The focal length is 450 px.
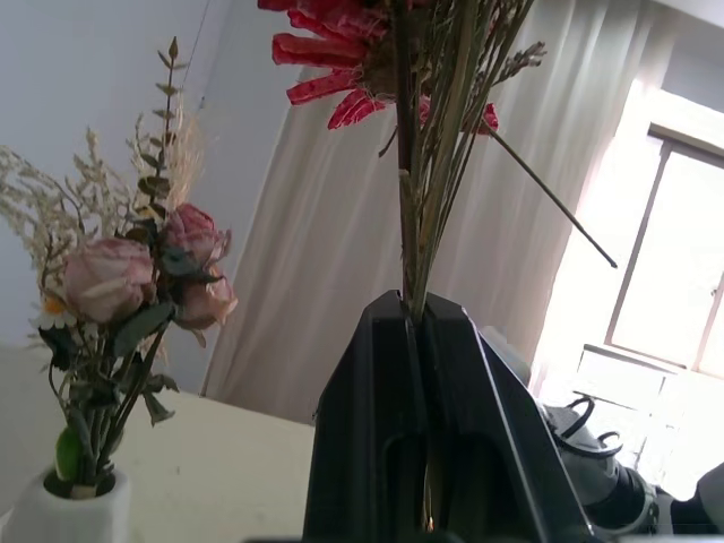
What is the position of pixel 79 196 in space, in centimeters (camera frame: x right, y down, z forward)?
(-13.6, -3.8, 21.2)

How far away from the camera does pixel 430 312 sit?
0.080 metres

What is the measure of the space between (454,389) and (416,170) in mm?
39

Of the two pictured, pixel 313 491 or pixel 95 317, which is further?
pixel 95 317

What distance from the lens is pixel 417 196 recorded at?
3.15 inches

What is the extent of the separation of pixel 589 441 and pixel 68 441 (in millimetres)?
379

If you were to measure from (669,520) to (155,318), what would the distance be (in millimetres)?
404

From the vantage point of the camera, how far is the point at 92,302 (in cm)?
19.8

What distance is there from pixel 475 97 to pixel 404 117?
13 mm

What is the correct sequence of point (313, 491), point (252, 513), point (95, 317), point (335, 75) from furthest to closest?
1. point (252, 513)
2. point (95, 317)
3. point (335, 75)
4. point (313, 491)

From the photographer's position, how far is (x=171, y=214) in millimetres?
222

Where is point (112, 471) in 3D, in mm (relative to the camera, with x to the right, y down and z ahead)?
(-133, 105, 234)

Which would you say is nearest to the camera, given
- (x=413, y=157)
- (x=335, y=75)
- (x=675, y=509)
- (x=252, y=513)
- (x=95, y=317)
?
(x=413, y=157)

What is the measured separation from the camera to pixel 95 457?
227 mm

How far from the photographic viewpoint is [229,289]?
0.258 m

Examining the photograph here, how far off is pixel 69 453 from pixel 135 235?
0.381 feet

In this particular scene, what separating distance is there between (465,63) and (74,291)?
7.54 inches

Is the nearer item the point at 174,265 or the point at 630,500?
the point at 174,265

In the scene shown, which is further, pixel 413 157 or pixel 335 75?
pixel 335 75

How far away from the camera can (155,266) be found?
218 mm

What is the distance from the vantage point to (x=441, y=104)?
81mm

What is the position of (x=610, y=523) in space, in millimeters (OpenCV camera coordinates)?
(203, 205, 361)

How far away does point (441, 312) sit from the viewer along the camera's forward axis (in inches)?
3.15
